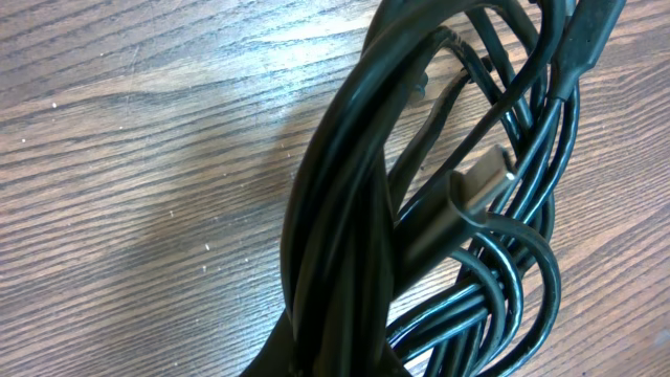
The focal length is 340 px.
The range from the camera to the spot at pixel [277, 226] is 170 millimetres.
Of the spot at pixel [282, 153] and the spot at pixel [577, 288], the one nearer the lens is the spot at pixel [282, 153].
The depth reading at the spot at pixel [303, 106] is 164 millimetres.
